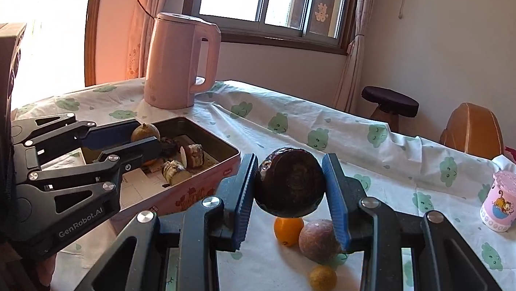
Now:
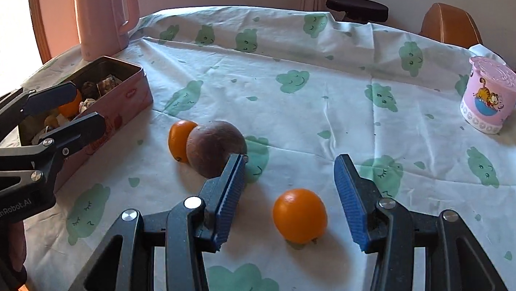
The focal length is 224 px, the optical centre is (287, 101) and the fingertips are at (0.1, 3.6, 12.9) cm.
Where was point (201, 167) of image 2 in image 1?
[316, 253]
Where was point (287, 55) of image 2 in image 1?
[352, 159]
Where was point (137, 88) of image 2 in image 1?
[232, 168]
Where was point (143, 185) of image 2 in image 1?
[247, 259]
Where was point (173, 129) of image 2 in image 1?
[282, 221]
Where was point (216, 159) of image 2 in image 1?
[329, 249]
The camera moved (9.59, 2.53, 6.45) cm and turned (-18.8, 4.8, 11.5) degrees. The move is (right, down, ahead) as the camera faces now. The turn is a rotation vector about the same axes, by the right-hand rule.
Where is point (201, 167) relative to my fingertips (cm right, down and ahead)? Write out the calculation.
Match in image 1: (316, 253)
Lens distortion: too large to triangulate
Depth by eye: about 15.4 cm
Right of the camera: about -6.4 cm
Down from the camera: about 4.9 cm
Offset = (right, down, depth) - fingertips = (-6.4, 4.9, 15.4) - (0.1, 3.6, 12.9) = (-6.5, 1.3, 2.5) cm
Would closing now pinch that exact spot? no
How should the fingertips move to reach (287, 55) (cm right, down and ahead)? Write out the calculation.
Match in image 1: (352, 159)
Lens distortion: too large to triangulate
Depth by eye: about 36.5 cm
Right of the camera = (x - centre x) * depth / focal length = (287 - 287) * 36.5 / 224 = 0.0 cm
Down from the camera = (y - centre y) * depth / focal length = (55 - 101) * 36.5 / 224 = -7.5 cm
Offset = (right, down, depth) - fingertips = (0.0, -7.5, 36.5) - (0.1, 3.6, 12.9) = (-0.1, -11.1, 23.6) cm
Would closing now pinch that exact spot? no
